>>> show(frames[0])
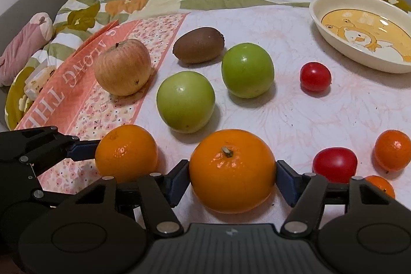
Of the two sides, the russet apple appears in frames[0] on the left.
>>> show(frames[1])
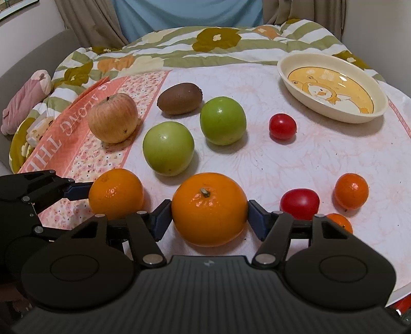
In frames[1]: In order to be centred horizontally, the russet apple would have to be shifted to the right.
